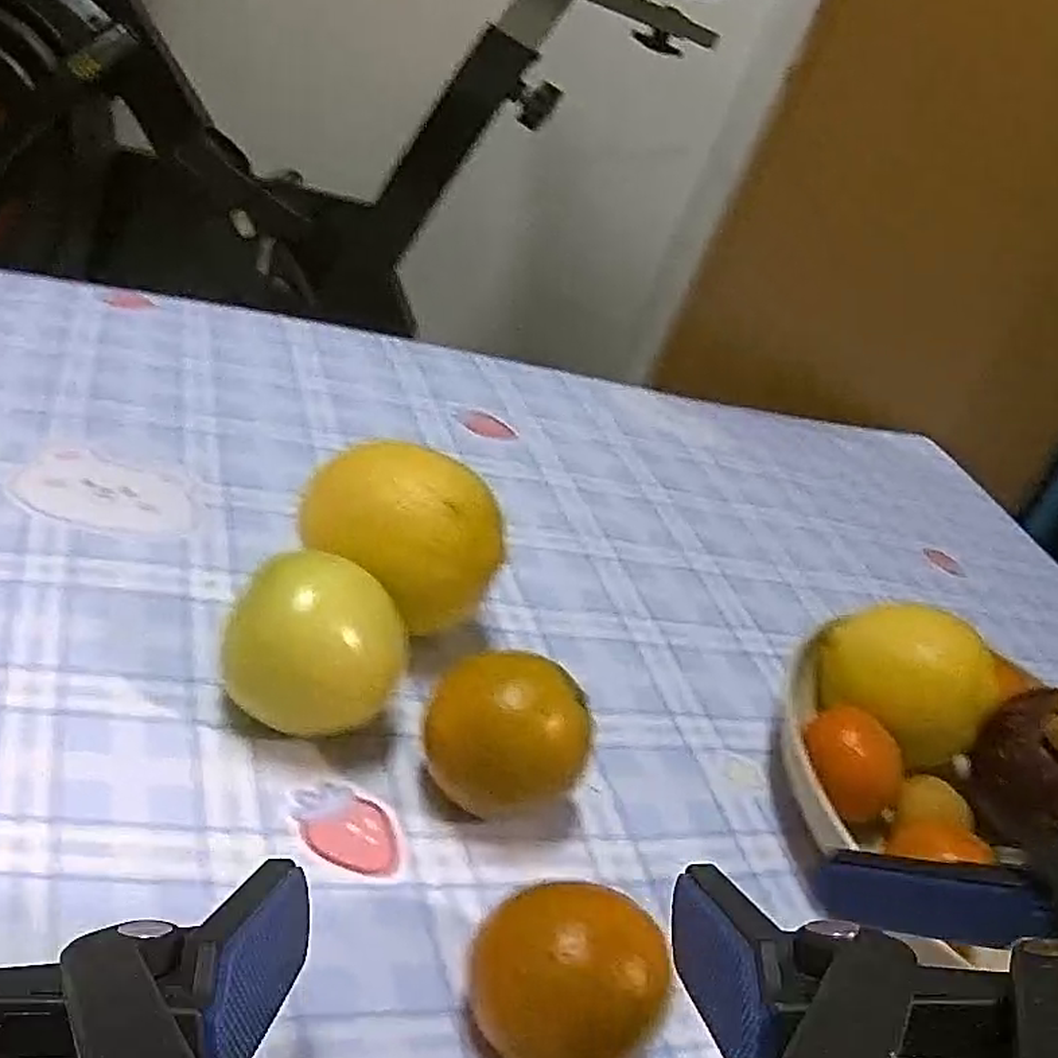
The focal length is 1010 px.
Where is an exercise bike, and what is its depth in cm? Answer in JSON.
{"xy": [15, 175], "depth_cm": 99.2}
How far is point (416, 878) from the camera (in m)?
0.238
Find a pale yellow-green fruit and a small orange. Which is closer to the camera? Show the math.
Pale yellow-green fruit: pixel (314, 642), depth ≈ 23.6 cm
Small orange: pixel (568, 965), depth ≈ 18.7 cm
Depths: 18.7 < 23.6
Closer: small orange
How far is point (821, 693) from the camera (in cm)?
32.6
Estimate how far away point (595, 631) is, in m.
0.346
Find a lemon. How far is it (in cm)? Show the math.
Location: (411, 516)
Edges: (330, 459), (486, 589)
Span in pixels = sqrt((486 - 330)^2 + (589 - 459)^2) = 203 px
Real span ≈ 5.8 cm
Distance = focal length * real span / span in pixels = 1010 * 5.8 / 203 = 28.9 cm
